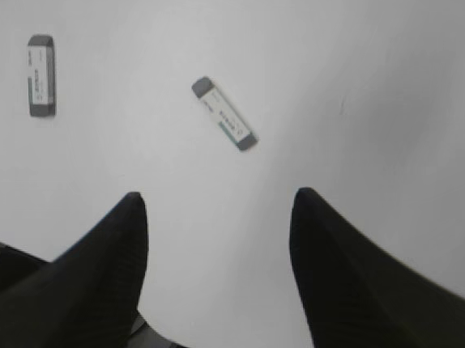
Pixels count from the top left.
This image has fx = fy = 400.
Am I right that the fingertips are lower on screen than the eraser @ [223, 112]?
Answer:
Yes
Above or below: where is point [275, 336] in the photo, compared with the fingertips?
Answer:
Below
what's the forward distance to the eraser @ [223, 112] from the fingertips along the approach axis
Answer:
6.9 in
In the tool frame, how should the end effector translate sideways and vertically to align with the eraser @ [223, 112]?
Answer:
Right: 0.2 in; down: 1.2 in
